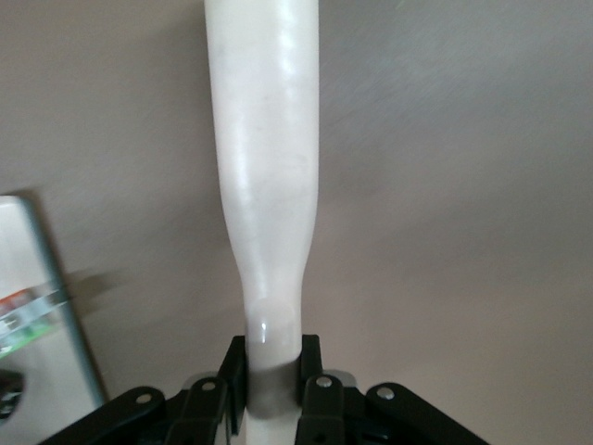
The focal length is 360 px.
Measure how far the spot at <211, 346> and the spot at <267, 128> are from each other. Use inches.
7.4 in.
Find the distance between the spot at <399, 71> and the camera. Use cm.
23.0 cm.
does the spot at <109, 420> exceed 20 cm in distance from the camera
No.
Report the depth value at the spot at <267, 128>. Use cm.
12.3 cm.
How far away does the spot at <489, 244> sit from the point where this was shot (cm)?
25.9 cm.
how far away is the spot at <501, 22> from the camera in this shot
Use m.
0.229 m.
